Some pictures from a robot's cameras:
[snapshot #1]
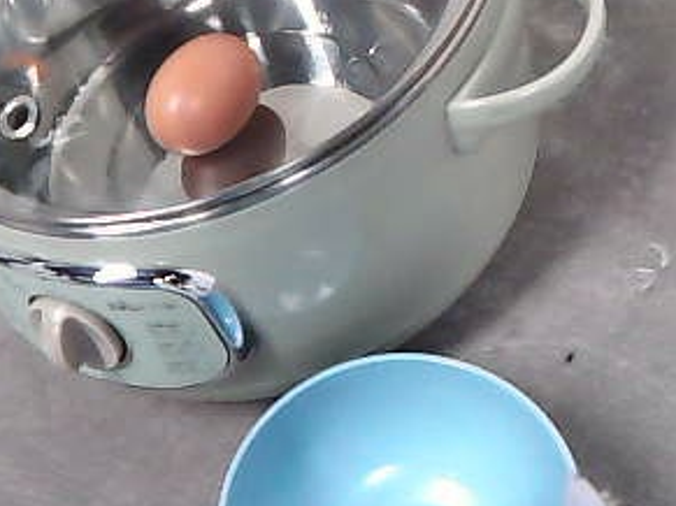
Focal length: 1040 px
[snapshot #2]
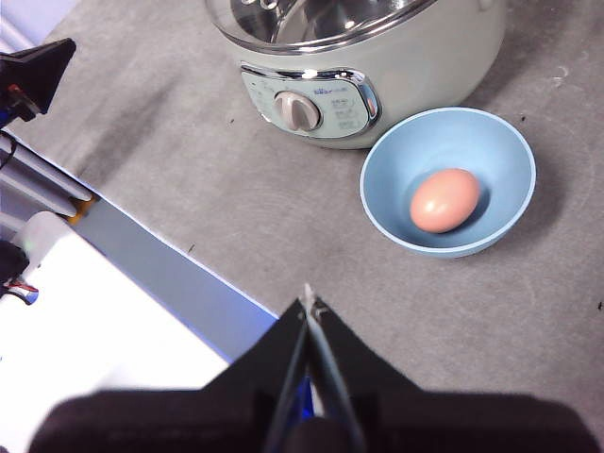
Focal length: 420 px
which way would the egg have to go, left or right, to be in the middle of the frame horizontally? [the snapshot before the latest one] right
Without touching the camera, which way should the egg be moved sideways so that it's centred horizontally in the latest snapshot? left
